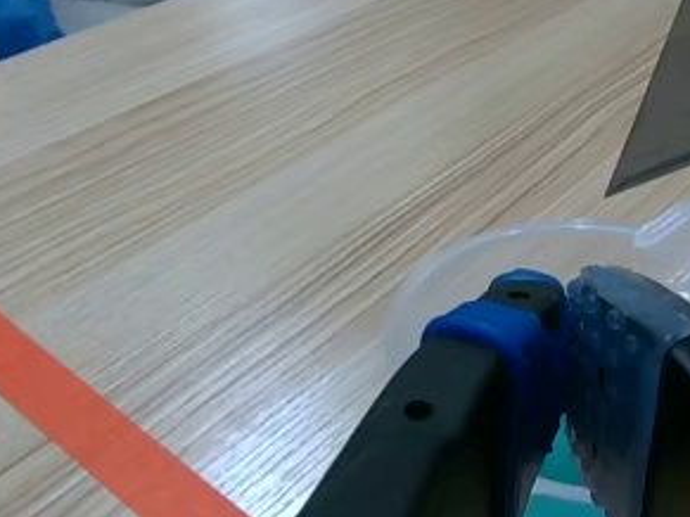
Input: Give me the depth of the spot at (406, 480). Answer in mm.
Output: It's about 79mm away.
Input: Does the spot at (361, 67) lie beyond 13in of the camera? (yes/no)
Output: yes
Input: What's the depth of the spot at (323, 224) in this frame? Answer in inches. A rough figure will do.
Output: 15in or so.
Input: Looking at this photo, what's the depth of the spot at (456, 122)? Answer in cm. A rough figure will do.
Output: 43cm.
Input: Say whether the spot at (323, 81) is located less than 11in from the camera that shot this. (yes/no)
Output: no
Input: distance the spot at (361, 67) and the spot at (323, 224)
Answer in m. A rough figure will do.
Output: Around 0.13m, point to point.
